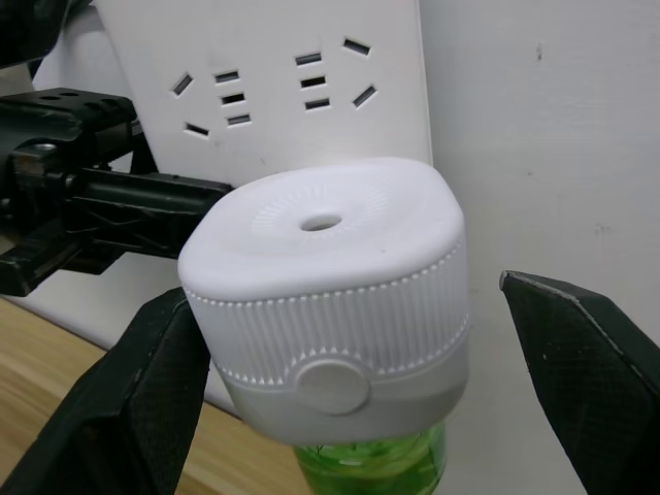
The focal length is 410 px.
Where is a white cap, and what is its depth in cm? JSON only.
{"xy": [324, 273], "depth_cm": 6.5}
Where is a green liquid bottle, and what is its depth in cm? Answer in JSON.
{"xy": [335, 464], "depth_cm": 10.1}
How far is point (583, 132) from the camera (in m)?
0.145
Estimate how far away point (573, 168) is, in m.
0.153
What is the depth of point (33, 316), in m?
0.419
